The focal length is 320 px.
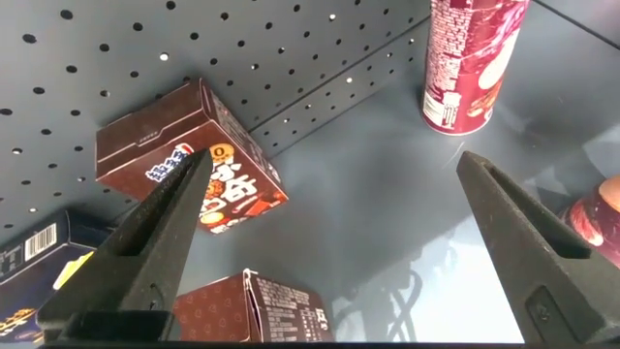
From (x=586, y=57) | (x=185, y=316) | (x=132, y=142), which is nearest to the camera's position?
(x=185, y=316)

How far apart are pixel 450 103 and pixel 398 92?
0.08m

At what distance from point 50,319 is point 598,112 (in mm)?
392

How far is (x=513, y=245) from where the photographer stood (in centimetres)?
9.1

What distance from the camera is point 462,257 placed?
0.26 m

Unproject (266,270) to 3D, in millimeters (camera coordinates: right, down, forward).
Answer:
(-39, 84, 290)

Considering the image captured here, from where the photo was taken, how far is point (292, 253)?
29.2 centimetres

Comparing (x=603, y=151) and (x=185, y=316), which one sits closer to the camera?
(x=185, y=316)

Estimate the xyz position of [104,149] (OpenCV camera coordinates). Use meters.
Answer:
(-0.149, -0.021, 0.229)

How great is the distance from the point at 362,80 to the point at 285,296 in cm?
23.2

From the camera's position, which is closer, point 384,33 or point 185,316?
point 185,316

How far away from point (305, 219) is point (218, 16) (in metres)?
0.18

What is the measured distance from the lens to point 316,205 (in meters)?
0.31

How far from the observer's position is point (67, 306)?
0.211ft

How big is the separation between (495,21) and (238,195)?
0.767 ft

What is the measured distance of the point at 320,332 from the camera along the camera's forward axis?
0.23m

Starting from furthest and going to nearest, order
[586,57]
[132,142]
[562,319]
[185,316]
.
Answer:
1. [586,57]
2. [132,142]
3. [185,316]
4. [562,319]

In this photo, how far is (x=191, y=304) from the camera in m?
0.16

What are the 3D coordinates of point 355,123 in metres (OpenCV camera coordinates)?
(0.048, -0.059, 0.337)

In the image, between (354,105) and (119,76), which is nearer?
(119,76)

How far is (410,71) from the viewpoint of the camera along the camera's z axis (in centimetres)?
34.9

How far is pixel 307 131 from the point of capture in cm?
36.0

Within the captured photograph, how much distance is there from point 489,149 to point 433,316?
157 millimetres
